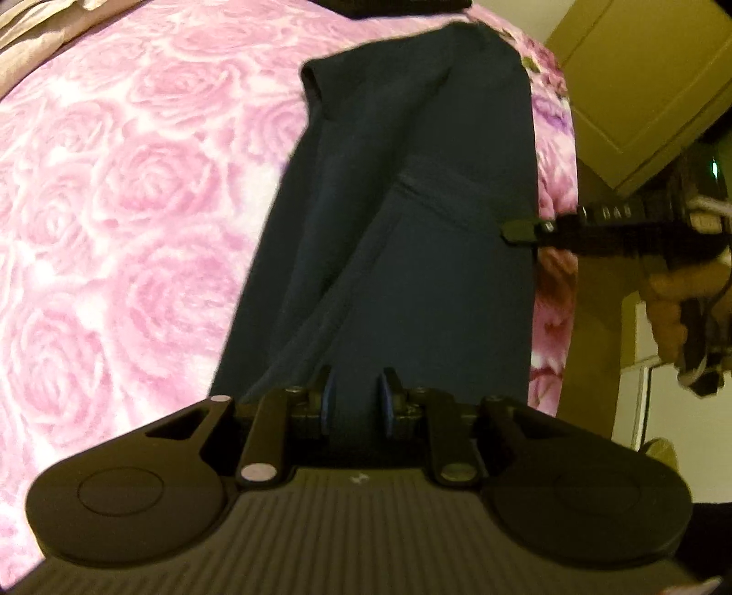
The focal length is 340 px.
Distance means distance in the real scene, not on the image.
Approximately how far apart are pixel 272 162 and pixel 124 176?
117 mm

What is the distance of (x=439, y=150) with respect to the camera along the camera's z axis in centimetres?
25.6

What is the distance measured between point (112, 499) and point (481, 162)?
12.14 inches

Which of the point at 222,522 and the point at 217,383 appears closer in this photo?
the point at 222,522

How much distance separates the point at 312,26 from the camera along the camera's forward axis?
327 mm

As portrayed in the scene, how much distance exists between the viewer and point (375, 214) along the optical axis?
0.218 meters

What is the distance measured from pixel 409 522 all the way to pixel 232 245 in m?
0.190

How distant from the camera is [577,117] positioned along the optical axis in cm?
130.9

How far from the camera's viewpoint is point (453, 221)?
0.226 meters

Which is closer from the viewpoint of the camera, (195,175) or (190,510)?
(190,510)

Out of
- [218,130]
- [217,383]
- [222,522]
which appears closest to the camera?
[222,522]

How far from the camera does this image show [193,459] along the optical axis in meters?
0.059

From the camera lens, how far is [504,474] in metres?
0.057

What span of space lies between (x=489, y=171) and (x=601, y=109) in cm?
162.5

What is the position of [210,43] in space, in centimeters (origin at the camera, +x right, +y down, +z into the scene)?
(-17.5, -28.7, 27.4)

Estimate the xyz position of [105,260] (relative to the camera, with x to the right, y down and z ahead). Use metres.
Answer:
(-0.168, -0.024, 0.173)

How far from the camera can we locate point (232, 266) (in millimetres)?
195

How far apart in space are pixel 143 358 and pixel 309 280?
10.8 centimetres

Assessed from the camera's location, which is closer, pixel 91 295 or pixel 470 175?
pixel 91 295

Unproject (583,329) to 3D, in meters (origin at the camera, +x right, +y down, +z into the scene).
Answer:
(0.801, 0.117, 1.056)

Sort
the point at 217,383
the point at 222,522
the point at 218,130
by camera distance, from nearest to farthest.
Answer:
the point at 222,522
the point at 217,383
the point at 218,130

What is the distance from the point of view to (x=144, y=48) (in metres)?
0.252

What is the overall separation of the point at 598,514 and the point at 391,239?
187mm
